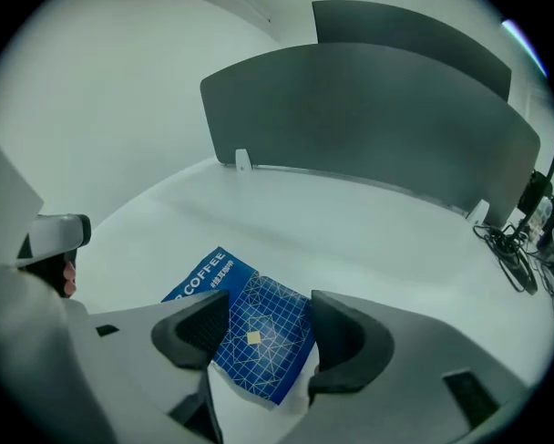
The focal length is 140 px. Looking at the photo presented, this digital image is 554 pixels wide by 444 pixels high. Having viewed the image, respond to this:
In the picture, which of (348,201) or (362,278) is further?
(348,201)

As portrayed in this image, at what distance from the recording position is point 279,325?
8.6cm

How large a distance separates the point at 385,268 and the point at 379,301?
0.04 metres

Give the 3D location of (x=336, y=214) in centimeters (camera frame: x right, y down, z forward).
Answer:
(8.5, -1.0, 18.8)

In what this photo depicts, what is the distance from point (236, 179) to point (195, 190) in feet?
0.33

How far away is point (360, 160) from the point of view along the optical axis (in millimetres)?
224

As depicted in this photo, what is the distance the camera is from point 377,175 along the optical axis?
225 mm

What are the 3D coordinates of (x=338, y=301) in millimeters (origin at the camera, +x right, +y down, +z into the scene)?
(36, 45, 69)

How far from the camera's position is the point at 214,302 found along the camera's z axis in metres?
0.07

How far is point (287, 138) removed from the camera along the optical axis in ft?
0.84

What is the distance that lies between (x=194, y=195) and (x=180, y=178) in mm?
196

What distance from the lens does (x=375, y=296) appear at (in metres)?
0.10

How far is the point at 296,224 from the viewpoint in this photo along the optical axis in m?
0.18

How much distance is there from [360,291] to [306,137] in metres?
0.26

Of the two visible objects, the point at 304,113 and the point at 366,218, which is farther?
the point at 304,113

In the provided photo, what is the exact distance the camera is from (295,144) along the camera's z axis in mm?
258

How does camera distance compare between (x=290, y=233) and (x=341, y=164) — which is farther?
(x=341, y=164)
